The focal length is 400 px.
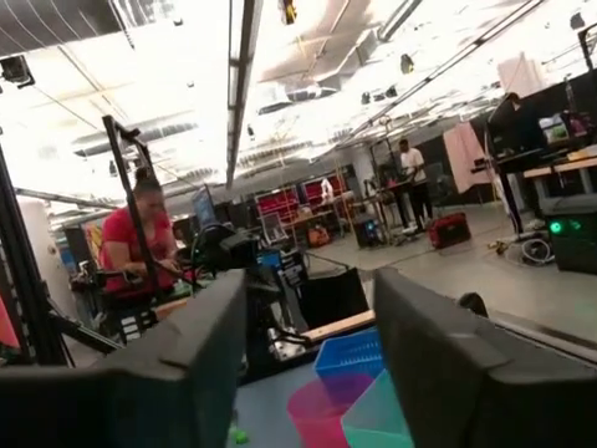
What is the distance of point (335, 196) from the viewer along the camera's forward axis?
5283 mm

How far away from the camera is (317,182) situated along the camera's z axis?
5218 millimetres

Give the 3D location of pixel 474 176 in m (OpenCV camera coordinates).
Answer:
(2.076, -0.568, 4.901)

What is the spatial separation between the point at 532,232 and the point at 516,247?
20.2 cm

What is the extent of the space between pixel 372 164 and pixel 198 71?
249.3 cm

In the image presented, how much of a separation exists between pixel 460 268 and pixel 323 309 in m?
2.023

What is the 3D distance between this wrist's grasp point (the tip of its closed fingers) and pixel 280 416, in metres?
0.541

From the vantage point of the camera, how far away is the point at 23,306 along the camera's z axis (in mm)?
684

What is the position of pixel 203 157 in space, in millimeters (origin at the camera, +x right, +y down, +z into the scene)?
(-1164, -810, 4851)

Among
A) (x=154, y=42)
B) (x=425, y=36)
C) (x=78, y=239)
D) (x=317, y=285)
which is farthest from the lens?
(x=425, y=36)

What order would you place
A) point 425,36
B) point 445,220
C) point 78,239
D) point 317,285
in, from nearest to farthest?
1. point 317,285
2. point 78,239
3. point 425,36
4. point 445,220

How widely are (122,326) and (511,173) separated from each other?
3592mm

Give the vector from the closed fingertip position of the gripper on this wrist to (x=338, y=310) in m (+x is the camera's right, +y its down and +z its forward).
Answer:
(0.282, 0.603, 2.816)

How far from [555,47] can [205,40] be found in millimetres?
3219

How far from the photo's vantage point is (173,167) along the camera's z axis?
4769 mm

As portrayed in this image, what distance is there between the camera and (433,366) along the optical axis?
0.078 metres

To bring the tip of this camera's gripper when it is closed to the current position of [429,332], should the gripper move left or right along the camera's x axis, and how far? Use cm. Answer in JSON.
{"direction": "right", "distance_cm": 2.1}

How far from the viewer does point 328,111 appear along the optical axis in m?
5.103

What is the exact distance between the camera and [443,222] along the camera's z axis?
17.170 feet

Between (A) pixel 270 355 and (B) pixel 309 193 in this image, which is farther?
(B) pixel 309 193

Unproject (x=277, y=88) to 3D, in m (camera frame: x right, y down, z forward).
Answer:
(-0.257, -1.646, 4.913)

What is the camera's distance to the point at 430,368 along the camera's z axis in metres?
0.078

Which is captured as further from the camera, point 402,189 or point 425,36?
point 402,189

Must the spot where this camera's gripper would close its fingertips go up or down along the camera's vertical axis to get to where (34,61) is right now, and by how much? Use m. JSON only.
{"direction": "up", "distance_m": 1.337}

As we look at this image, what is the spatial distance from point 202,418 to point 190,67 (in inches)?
165.88

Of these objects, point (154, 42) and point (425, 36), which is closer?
point (154, 42)

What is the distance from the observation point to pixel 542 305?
110.07 inches
